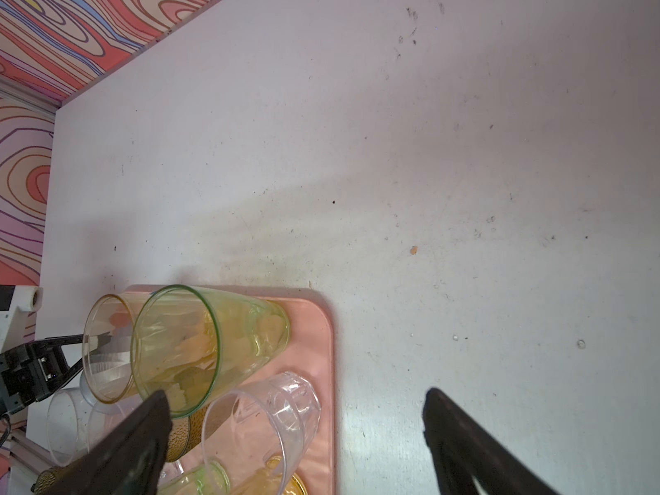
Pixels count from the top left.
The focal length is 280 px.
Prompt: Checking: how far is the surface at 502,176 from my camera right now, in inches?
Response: About 9.9 inches.

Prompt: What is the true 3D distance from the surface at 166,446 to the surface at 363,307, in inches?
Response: About 8.4 inches.

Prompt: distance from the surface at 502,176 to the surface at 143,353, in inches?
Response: About 12.6 inches.

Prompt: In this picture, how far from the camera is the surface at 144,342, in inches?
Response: About 7.9 inches.

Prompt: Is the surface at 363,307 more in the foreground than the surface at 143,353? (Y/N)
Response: N.

